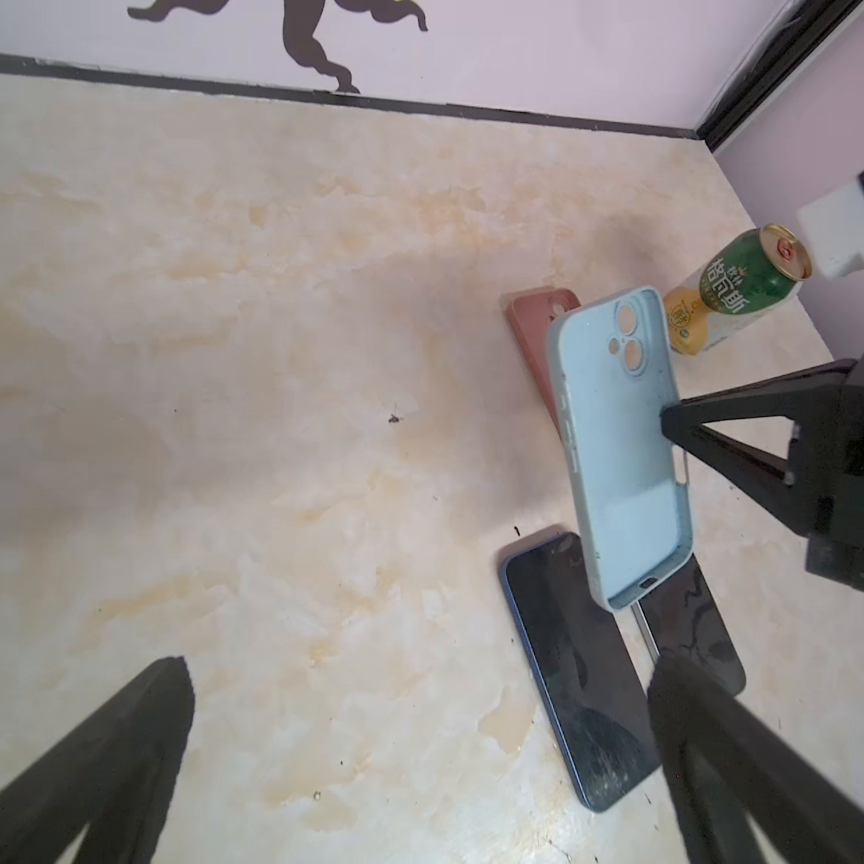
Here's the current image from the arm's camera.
If this photo were rotated 360 degrees, which side would the phone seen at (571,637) be on, left or right? Format: JSON
Answer:
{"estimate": "right"}
To bring the phone and the gripper together by moving only the gripper, which way should it go in the camera view: right or left? Format: JSON
Answer:
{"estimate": "right"}
